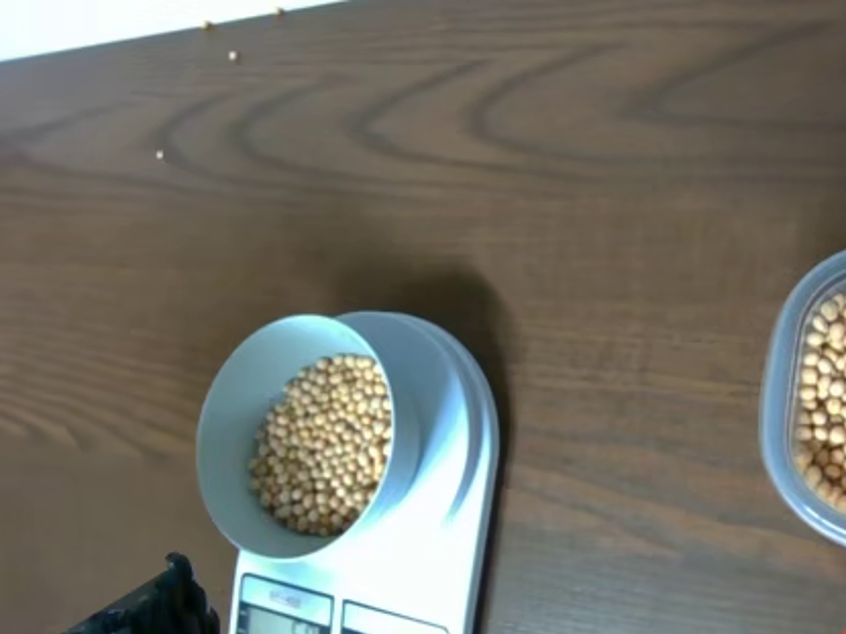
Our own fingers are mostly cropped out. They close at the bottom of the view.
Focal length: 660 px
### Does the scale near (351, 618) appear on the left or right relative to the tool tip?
From what I can see, left.

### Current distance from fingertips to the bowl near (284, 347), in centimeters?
It's 28.6 centimeters.

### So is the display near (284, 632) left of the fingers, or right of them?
For the display near (284, 632), it's left.

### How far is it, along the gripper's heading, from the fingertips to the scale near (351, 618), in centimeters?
About 19.6 centimeters along the axis.

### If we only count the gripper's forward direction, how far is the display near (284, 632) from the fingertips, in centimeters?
20.6 centimeters in the pointing direction.

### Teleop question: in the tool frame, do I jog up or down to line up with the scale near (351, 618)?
To aim directly at the scale near (351, 618), the end effector must shift, in its own frame, down.

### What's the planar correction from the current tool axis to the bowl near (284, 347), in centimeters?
To center the bowl near (284, 347) on the tool axis, the gripper moves 12.4 centimeters left and 6.7 centimeters down.

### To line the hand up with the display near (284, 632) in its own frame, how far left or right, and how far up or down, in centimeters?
Move the gripper 13.4 centimeters left and 22.6 centimeters down.

